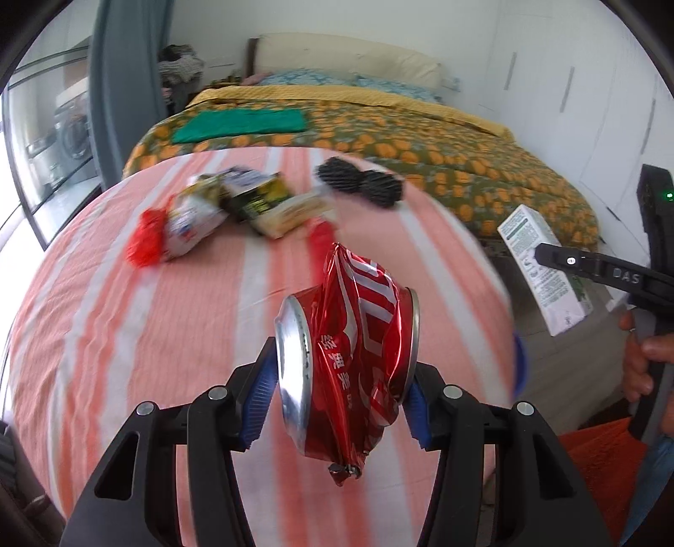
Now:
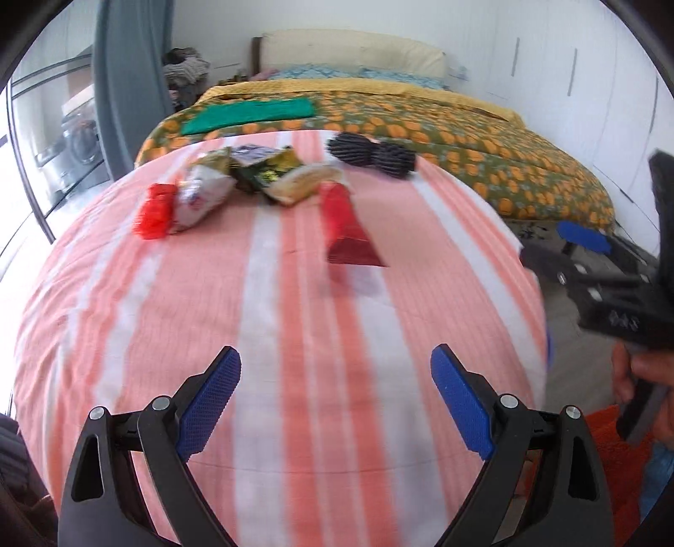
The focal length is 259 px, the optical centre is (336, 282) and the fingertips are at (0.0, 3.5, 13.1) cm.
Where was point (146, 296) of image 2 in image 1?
[143, 328]
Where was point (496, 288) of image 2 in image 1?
[469, 328]
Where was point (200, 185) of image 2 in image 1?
[191, 217]
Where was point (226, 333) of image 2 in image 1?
[221, 371]
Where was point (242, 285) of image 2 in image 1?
[234, 323]
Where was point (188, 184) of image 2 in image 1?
[179, 213]
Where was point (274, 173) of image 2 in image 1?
[263, 203]
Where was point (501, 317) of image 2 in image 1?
[472, 356]
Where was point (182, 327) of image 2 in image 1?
[180, 363]
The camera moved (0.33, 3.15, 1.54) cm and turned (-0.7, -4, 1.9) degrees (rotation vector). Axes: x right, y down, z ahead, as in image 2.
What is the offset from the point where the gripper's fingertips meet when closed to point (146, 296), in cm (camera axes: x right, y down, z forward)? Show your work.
In image 1: (143, 328)
Lens distortion: too large to triangulate
Depth by eye ≈ 17.0 cm
Right of the camera ≈ -15.5 cm
Down from the camera ≈ 1.2 cm
Offset = (right, down, depth) − fingertips = (-15.5, 1.2, 17.0) − (0.0, 3.5, 13.1) = (-15.5, -2.3, 3.9) cm
If I closed now, would that point be between the fingertips? no
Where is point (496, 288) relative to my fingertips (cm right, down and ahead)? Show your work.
In image 1: (469, 328)
Lens distortion: too large to triangulate
Depth by eye ≈ 19.5 cm
Right of the camera ≈ 13.9 cm
Down from the camera ≈ 0.5 cm
Offset = (right, down, depth) − fingertips = (13.9, 0.5, 19.5) − (0.0, 3.5, 13.1) = (13.9, -3.0, 6.4) cm
If I closed now, would that point be between the fingertips? no
